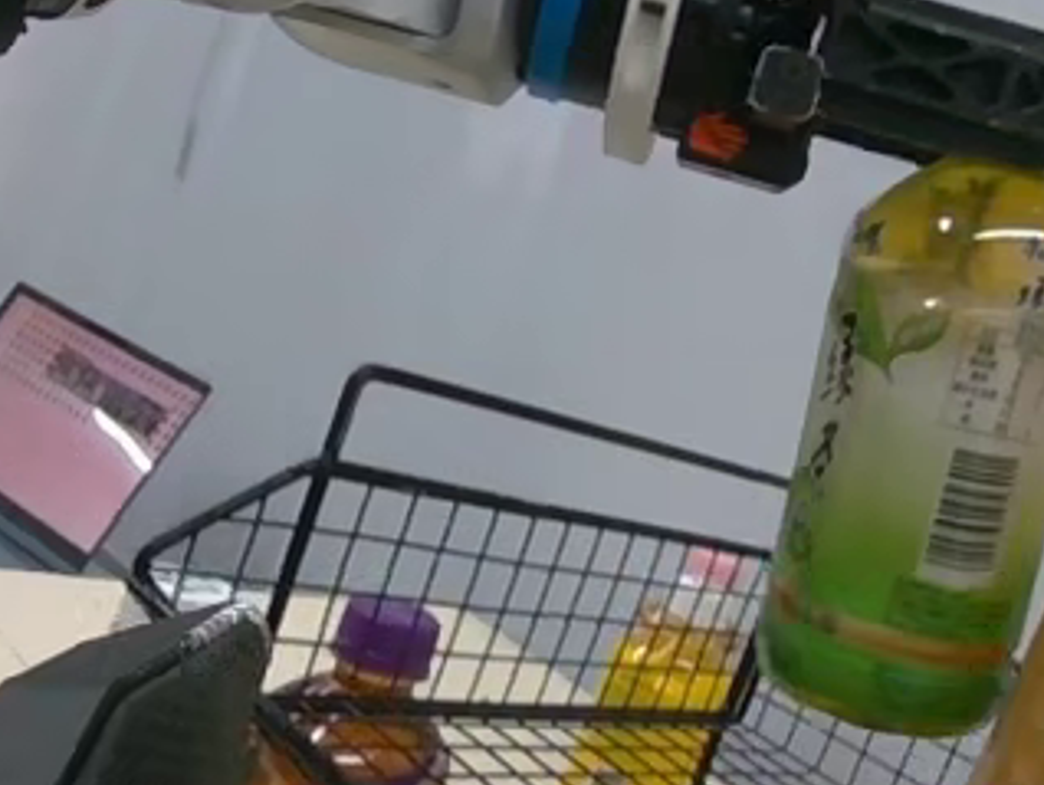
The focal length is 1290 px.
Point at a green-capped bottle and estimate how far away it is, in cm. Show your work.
Position in the image: (976, 270)
Edges: (860, 724), (1003, 167)
Size in the image = sqrt((1003 - 860)^2 + (724 - 167)^2) = 575 px
Real size ≈ 12.4 cm
Depth = focal length * real size / size in the image = 1290 * 12.4 / 575 = 27.8 cm
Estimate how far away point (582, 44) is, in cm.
29.6
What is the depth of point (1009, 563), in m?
0.27
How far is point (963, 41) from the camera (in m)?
0.27
